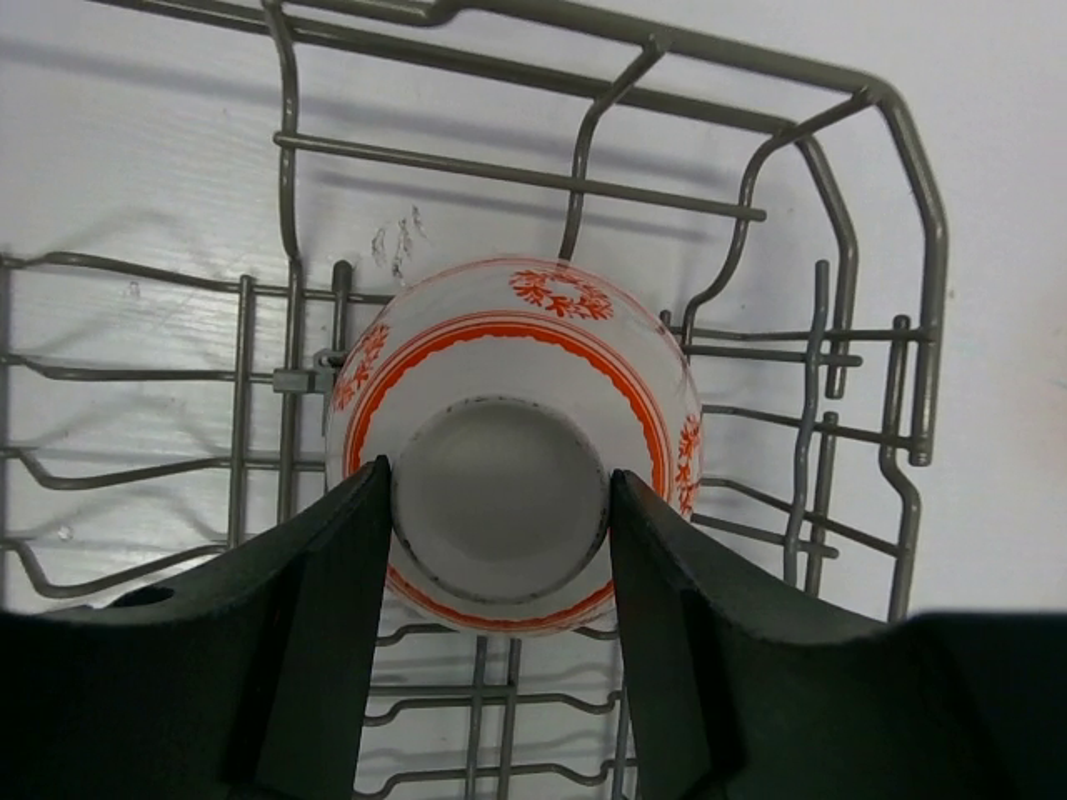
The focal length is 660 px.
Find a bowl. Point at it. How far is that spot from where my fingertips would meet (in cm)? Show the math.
Where the fingertips would meet: at (505, 482), depth: about 14.9 cm
Bowl: at (512, 379), depth: about 14.6 cm
Forward = object depth - fingertip depth = 14.6 - 14.9 = -0.3 cm
Right of the fingertips: about 0.2 cm
Down from the fingertips: about -2.3 cm
Straight-line distance = sqrt(forward^2 + right^2 + down^2) = sqrt((-0.3)^2 + 0.2^2 + (-2.3)^2) = 2.3 cm
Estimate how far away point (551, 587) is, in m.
0.148
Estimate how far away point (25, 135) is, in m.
0.192
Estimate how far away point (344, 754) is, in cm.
11.0
